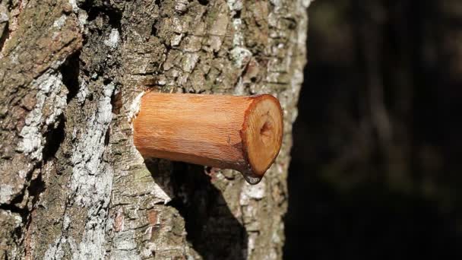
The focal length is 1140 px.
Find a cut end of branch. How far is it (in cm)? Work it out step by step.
Pixel: (262, 133)
Edges: (257, 177), (267, 94)
Span in pixels = sqrt((267 - 257)**2 + (177 - 94)**2) = 84 px
Real span ~ 2.7 cm
Depth = focal length * real span / span in pixels = 1140 * 2.7 / 84 = 36.6 cm
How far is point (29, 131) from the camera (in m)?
0.370
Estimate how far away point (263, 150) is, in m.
0.369
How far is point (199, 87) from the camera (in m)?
0.419
